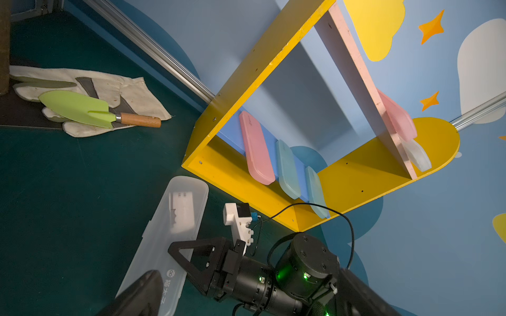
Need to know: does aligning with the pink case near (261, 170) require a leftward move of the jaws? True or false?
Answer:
false
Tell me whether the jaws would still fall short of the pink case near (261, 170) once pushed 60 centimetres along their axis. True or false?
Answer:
false
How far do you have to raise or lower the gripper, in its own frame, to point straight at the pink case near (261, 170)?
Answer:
8.3 centimetres down
